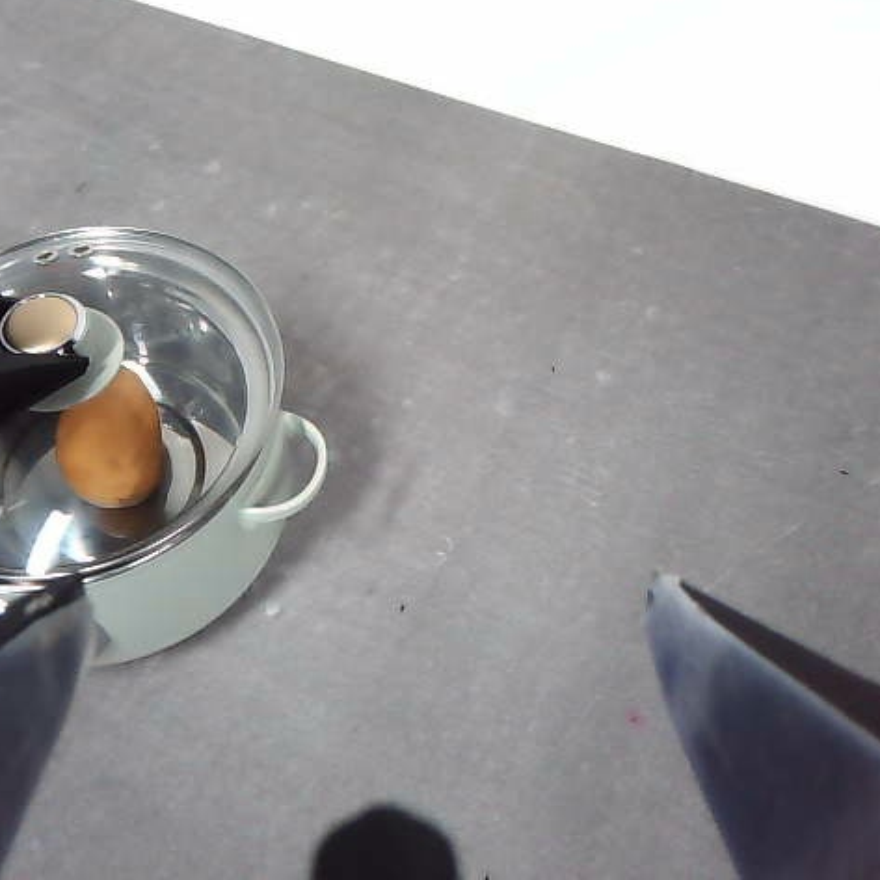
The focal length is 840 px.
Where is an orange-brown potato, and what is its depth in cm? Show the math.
Position in the image: (110, 434)
Edges: (69, 480), (159, 415)
Span in the image = √((159 - 69)² + (480 - 415)²) = 111 px
True span ≈ 6.6 cm
Depth = focal length · true span / span in the image = 840 · 6.6 / 111 = 49.9 cm
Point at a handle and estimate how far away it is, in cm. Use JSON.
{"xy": [296, 425], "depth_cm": 49.5}
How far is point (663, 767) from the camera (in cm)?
50.5
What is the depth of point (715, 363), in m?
0.673
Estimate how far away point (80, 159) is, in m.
0.788
